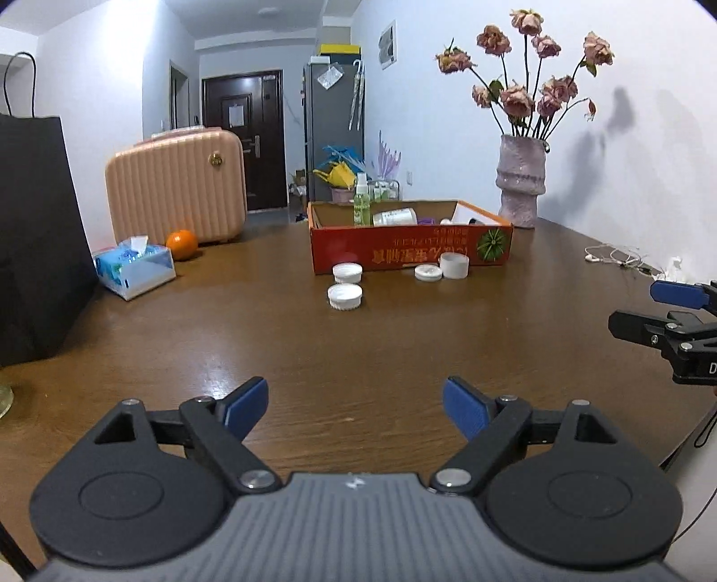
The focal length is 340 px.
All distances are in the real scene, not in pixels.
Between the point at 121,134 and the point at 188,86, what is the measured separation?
6.189 ft

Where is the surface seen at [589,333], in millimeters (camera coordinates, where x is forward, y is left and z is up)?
(332, -282, -43)

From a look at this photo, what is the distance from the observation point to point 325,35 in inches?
115.88

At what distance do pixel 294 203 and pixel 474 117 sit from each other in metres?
3.530

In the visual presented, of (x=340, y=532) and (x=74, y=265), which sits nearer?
(x=340, y=532)

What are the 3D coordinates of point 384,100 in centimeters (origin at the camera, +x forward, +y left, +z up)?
(231.5, -21.7, 156.1)

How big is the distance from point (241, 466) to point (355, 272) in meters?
0.406

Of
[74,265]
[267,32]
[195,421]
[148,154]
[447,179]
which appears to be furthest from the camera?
[267,32]

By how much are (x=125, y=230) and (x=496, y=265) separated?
28.78 inches

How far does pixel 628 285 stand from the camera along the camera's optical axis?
465mm

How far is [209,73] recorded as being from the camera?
12.072 ft

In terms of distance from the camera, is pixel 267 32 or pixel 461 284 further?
pixel 267 32

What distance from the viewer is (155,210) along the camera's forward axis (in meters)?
0.582

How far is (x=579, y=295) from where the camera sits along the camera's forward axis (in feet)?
1.405

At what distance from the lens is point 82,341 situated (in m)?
0.323

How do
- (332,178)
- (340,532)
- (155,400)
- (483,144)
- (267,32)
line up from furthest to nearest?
(267,32), (332,178), (483,144), (155,400), (340,532)

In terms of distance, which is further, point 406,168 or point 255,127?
point 255,127

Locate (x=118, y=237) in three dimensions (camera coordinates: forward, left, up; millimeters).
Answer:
(575, 508, 130)

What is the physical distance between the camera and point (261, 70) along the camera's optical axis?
12.683 feet

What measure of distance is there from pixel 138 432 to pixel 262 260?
0.517 m

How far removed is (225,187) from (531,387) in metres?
0.624

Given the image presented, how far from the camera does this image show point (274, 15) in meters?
2.920

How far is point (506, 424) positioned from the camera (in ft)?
0.255
